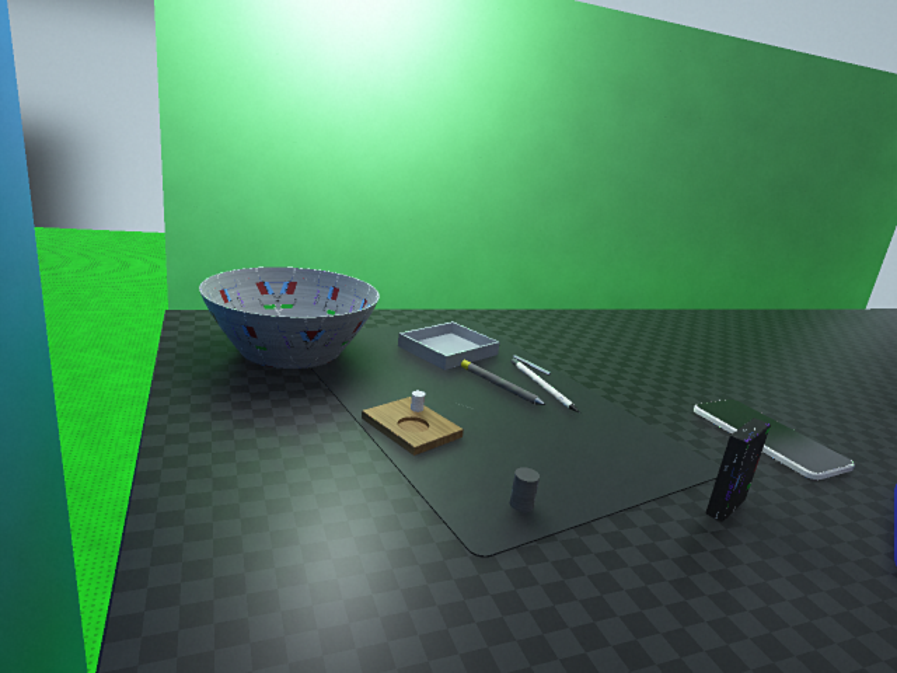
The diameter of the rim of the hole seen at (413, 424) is 30 millimetres.
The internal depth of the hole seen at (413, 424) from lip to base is 4 millimetres.
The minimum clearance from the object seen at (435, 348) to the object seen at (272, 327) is 55 millimetres.
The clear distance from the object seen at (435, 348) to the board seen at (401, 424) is 107 millimetres.
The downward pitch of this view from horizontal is 20°.
